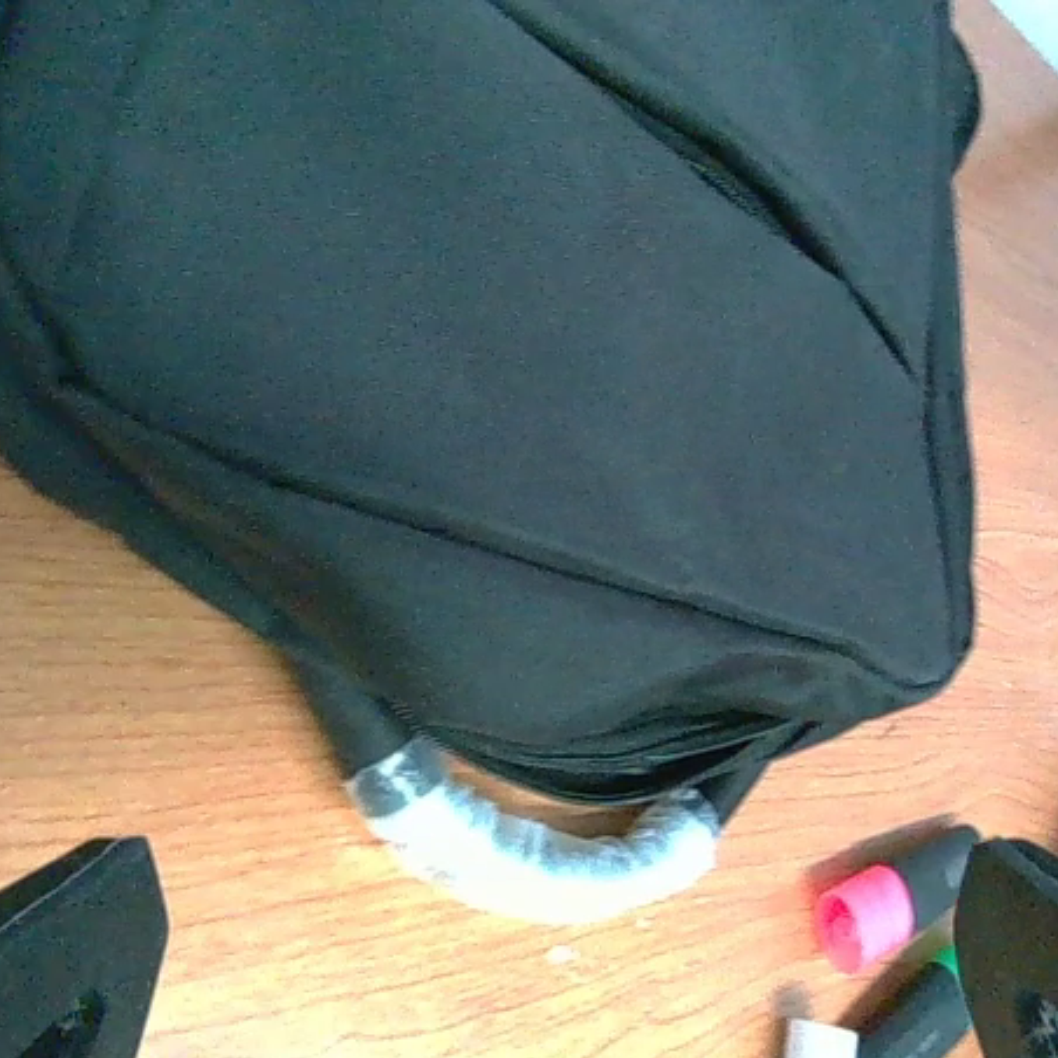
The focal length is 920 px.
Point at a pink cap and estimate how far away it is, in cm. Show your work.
Location: (867, 914)
Edge pixels: (844, 880), (884, 954)
Apparent size = sqrt((884 - 844)^2 + (954 - 880)^2) = 84 px
True size: about 2.6 cm
Distance from the camera = focal length * true size / apparent size = 920 * 2.6 / 84 = 28.5 cm
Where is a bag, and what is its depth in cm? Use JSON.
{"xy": [502, 345], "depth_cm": 16.4}
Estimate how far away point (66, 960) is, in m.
0.08
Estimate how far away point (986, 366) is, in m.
0.48
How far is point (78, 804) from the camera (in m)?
0.16
